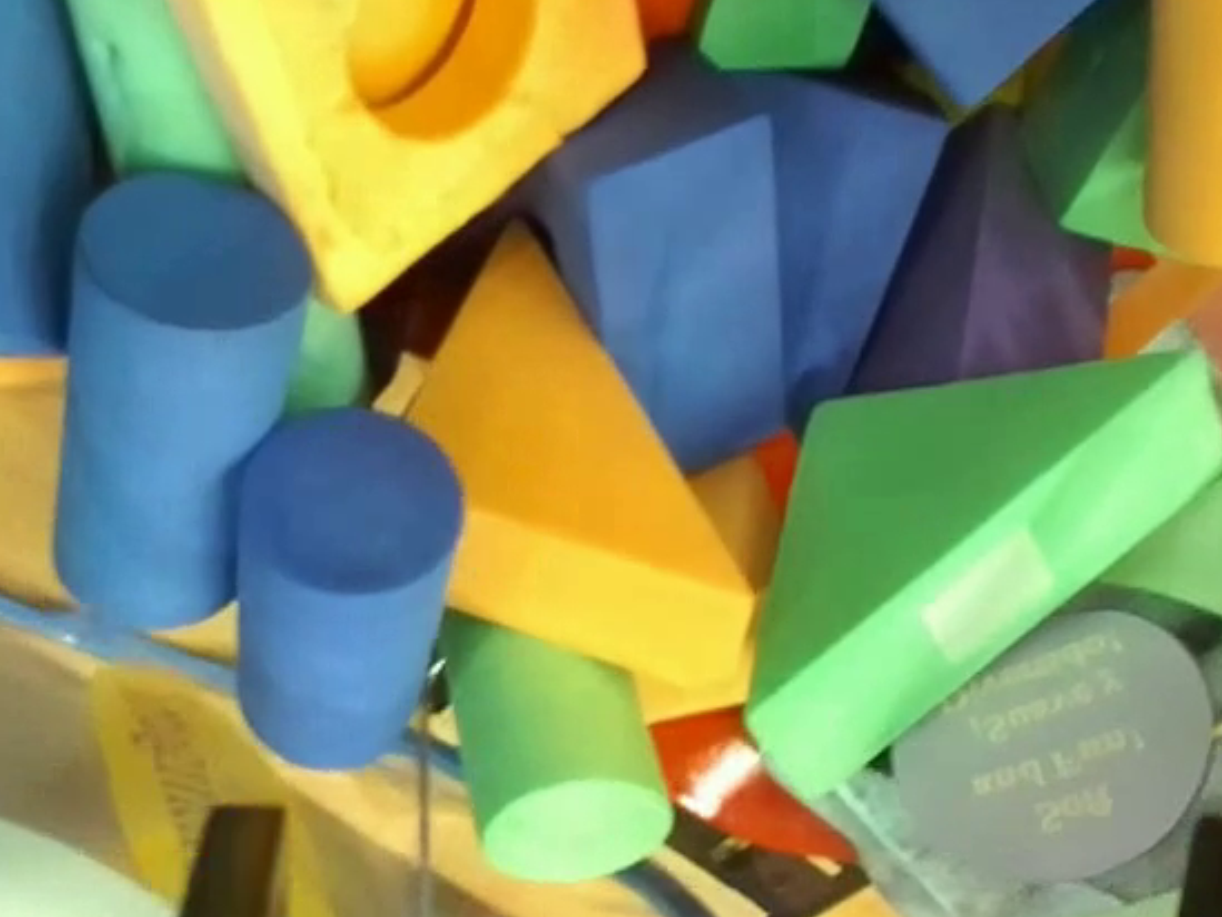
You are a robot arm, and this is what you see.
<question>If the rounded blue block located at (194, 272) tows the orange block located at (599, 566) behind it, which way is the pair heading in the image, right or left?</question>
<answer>Left.</answer>
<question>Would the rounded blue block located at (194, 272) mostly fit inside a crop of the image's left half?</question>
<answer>Yes.</answer>
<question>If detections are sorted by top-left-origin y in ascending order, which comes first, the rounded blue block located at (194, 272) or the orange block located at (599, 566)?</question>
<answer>The rounded blue block.</answer>
